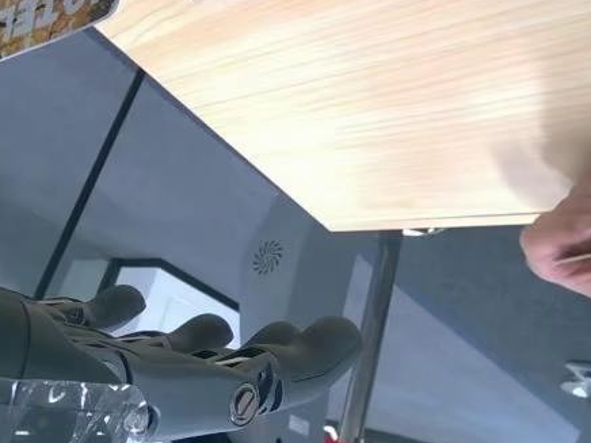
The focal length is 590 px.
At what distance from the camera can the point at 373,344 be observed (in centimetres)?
198.9

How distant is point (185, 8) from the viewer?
1.095 ft

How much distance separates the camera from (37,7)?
0.145 meters

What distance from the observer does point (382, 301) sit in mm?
2051
